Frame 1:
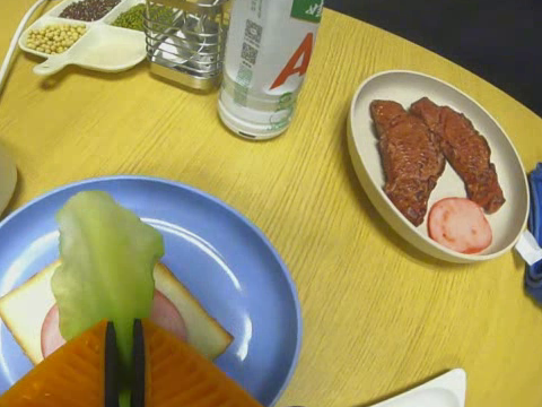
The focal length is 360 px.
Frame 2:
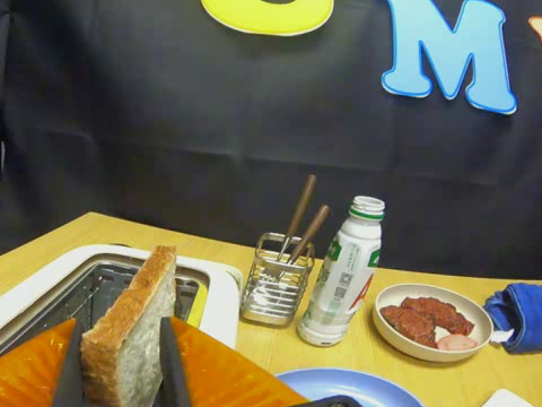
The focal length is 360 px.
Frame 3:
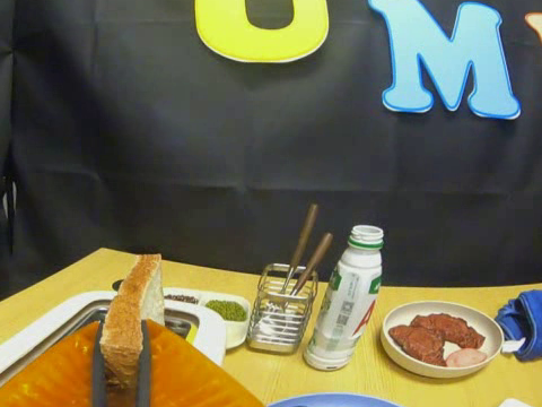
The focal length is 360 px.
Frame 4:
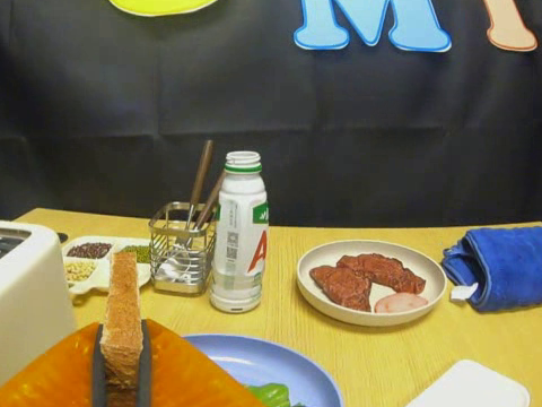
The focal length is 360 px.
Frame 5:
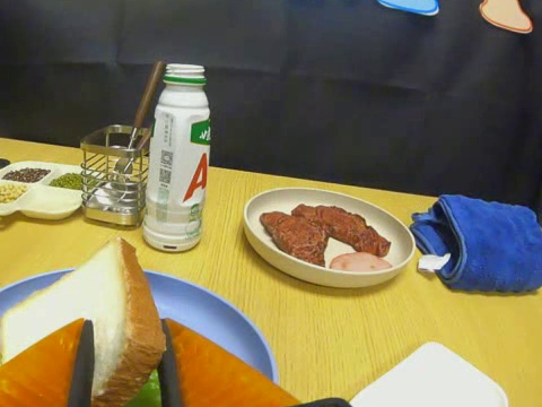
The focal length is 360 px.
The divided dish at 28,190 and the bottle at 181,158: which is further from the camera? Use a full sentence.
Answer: Comparing how far the divided dish at 28,190 and the bottle at 181,158 are from the camera, the farther is the divided dish.
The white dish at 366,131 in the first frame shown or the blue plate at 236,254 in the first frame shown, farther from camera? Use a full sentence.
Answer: Checking the white dish at 366,131 in the first frame shown against the blue plate at 236,254 in the first frame shown, the farther from the camera turns out to be the white dish.
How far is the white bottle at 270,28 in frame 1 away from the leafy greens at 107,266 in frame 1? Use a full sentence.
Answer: The straight-line distance between the white bottle at 270,28 in frame 1 and the leafy greens at 107,266 in frame 1 is 178 mm.
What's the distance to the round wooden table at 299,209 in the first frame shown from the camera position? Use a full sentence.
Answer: Looking through the camera, the round wooden table at 299,209 in the first frame shown is about 276 mm away.
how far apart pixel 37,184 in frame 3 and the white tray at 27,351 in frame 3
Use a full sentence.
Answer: Between pixel 37,184 in frame 3 and the white tray at 27,351 in frame 3, the distance is 677 mm.
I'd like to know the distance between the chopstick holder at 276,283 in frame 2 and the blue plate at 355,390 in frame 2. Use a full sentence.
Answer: The chopstick holder at 276,283 in frame 2 and the blue plate at 355,390 in frame 2 are 187 mm apart.
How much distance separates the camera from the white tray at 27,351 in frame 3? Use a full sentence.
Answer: From where the picture was taken, the white tray at 27,351 in frame 3 is about 160 mm away.
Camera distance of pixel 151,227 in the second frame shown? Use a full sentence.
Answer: By my estimate, pixel 151,227 in the second frame shown is 703 mm from the camera.
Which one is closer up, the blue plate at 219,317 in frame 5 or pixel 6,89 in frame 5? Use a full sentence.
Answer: Comparing the blue plate at 219,317 in frame 5 with pixel 6,89 in frame 5, the nearer to the camera is the blue plate at 219,317 in frame 5.
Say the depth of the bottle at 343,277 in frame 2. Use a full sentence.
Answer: In camera coordinates, the bottle at 343,277 in frame 2 has a depth of 393 mm.
